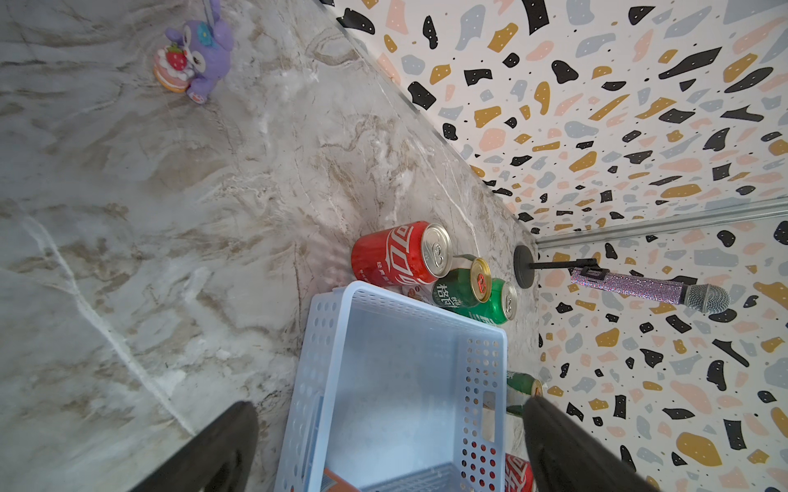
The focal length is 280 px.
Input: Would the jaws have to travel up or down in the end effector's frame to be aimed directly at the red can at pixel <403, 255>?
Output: Down
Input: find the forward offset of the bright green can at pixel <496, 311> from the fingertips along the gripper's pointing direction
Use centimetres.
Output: ~25.2cm
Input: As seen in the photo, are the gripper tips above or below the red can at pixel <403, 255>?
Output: Below
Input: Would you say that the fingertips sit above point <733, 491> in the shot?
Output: Yes
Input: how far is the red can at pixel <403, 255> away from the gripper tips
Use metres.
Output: ~0.198m
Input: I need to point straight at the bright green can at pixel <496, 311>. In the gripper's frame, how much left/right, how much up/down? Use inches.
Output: Right 6.0in and down 6.0in
